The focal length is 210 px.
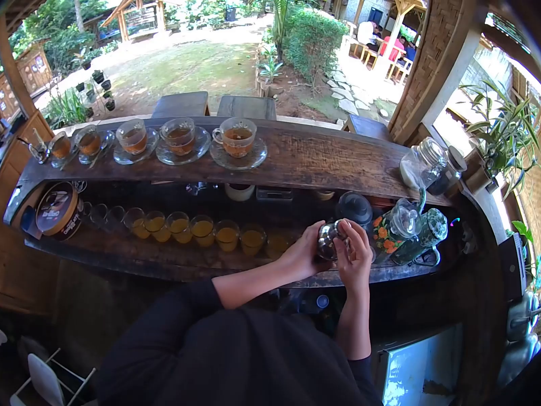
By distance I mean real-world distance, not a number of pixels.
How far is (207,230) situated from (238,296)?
0.201 metres

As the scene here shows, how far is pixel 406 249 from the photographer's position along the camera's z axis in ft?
1.721

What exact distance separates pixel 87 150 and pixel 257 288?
0.564 meters

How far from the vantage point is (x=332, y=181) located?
19.76 inches

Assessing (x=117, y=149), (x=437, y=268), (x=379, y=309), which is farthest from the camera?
(x=379, y=309)

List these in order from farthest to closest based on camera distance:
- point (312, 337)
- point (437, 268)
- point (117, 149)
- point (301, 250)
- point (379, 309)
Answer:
1. point (379, 309)
2. point (437, 268)
3. point (117, 149)
4. point (301, 250)
5. point (312, 337)

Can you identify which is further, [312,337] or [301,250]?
[301,250]

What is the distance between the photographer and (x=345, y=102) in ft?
8.747

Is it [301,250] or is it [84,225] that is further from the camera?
[84,225]

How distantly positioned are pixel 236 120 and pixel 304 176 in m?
0.212

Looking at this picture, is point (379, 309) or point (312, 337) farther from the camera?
point (379, 309)

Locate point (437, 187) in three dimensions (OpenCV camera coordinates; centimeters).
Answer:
(55.8, -5.6, 52.7)

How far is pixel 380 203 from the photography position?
0.696 metres

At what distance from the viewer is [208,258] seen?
1.649ft

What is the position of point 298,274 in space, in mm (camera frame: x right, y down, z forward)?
(54, 134, 373)

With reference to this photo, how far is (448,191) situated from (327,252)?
0.545 m

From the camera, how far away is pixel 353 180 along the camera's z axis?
20.30 inches

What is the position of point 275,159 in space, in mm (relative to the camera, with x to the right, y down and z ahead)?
(13, -108, 509)

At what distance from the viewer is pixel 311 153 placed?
0.538 m

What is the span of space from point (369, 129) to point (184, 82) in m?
3.481

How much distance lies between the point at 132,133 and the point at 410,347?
109.7 centimetres

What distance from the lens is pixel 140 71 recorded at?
11.695ft

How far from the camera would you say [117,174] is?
0.431 meters
